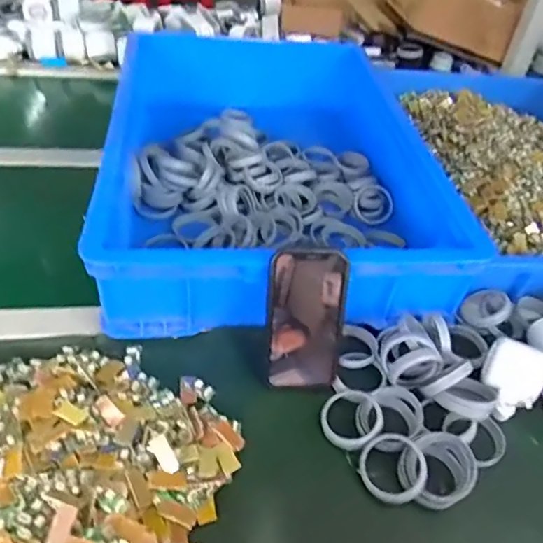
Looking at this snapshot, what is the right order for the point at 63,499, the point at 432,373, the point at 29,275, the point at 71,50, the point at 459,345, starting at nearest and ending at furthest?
1. the point at 63,499
2. the point at 432,373
3. the point at 459,345
4. the point at 71,50
5. the point at 29,275

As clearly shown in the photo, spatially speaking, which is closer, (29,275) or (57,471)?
(57,471)

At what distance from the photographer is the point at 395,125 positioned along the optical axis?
0.76 m

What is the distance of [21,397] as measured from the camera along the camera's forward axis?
1.570 ft

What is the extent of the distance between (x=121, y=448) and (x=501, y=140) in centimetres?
75.9

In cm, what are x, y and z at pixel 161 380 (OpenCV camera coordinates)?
(-11.3, 11.3, 53.9)

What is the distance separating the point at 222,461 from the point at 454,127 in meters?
0.72

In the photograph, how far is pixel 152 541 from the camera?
0.41 m

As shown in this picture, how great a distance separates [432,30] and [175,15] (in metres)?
0.65

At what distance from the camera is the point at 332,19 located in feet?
4.05

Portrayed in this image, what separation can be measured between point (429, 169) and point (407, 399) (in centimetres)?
29.9

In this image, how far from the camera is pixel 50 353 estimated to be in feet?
1.79

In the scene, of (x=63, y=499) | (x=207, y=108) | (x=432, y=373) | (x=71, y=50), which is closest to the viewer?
(x=63, y=499)

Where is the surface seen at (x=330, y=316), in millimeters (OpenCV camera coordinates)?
(59, 45, 518)

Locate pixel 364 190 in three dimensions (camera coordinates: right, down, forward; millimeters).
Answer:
(137, -118, 762)

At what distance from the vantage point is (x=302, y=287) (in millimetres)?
505

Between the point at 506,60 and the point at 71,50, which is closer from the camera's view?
the point at 71,50

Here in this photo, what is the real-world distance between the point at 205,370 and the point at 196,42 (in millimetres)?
664

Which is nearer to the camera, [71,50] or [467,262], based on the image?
[467,262]

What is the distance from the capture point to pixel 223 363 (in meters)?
0.55

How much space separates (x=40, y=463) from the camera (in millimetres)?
424

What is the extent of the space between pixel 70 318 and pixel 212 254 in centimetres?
20.6

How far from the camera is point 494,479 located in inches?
21.35
